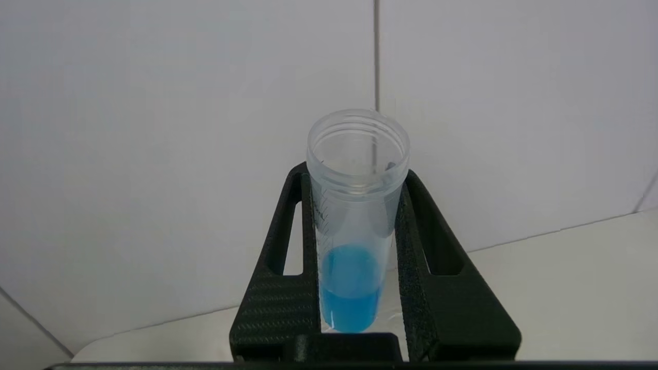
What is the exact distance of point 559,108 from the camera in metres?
0.364

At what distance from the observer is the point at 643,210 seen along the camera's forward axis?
510 mm

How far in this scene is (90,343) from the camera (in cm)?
43.0

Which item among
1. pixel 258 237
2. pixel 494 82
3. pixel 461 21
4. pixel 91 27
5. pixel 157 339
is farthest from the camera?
pixel 157 339

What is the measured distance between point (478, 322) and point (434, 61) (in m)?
0.283

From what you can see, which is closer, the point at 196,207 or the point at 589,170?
the point at 196,207

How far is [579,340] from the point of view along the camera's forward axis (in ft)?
1.212

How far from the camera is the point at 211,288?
1.353 feet

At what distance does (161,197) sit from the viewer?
32.3 centimetres

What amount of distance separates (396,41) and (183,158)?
0.712ft

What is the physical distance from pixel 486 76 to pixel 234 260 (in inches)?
13.14

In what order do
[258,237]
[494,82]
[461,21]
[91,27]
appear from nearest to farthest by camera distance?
1. [91,27]
2. [461,21]
3. [494,82]
4. [258,237]

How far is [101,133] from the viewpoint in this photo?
0.912 feet

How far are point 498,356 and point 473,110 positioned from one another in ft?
1.048

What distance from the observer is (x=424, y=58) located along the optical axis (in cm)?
29.9

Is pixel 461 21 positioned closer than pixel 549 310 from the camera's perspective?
Yes

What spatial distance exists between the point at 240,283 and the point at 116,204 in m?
0.172

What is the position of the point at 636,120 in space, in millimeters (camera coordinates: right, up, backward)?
(368, 77, -400)

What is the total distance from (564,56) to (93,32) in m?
0.418

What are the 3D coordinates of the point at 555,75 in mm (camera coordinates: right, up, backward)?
(232, 112, -341)

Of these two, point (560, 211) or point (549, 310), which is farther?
point (560, 211)

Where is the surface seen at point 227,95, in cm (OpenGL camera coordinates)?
(-8.6, 7.6, -28.1)

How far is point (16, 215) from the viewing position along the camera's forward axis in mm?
308
